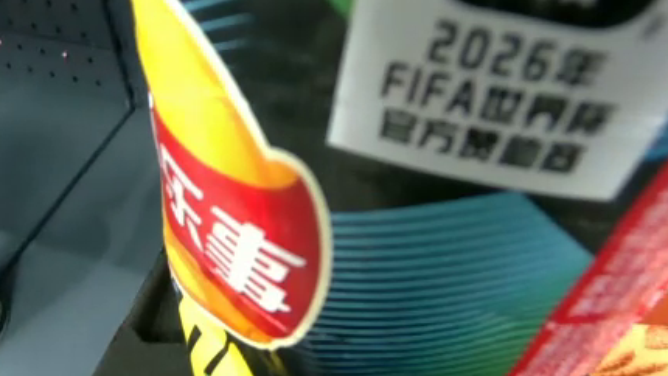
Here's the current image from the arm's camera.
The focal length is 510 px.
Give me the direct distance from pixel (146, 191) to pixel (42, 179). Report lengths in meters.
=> 0.093 meters
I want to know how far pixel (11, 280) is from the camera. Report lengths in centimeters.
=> 33.6 centimeters
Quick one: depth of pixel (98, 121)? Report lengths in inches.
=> 17.8 inches
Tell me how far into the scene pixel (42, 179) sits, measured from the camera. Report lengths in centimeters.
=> 40.2 centimeters
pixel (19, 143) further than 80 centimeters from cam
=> no
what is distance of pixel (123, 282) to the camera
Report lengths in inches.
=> 13.5 inches
